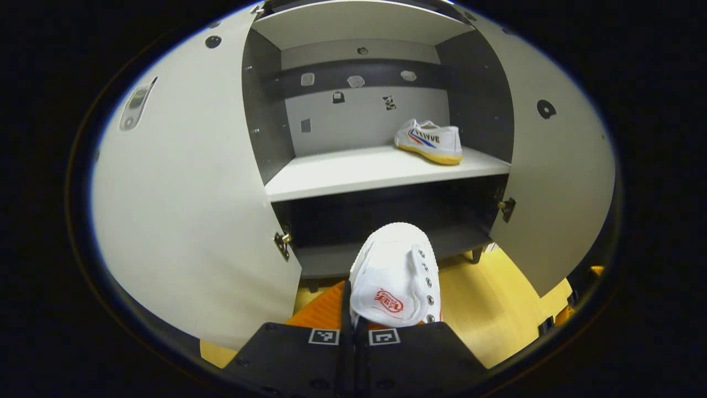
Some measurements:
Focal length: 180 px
i need the depth for the back wall @ <364, 119>
Answer in centimeters. Number only.
=> 45.1
Which is nearer to us in this shot, pixel <202, 215> or pixel <332, 110>?
=> pixel <202, 215>
Is pixel <407, 79> less than 80 cm out from the lens? Reply YES or NO.
=> YES.
If I drew a straight line from the back wall @ <364, 119> to pixel <477, 97>, how long would it be (centimeters)? Number only.
=> 32.8
Is pixel <400, 156> more distant from the camera than 50 cm? Reply YES or NO.
=> NO.
In this picture, how far from the camera is pixel <477, 97> (centimeters)? Number only.
=> 28.3
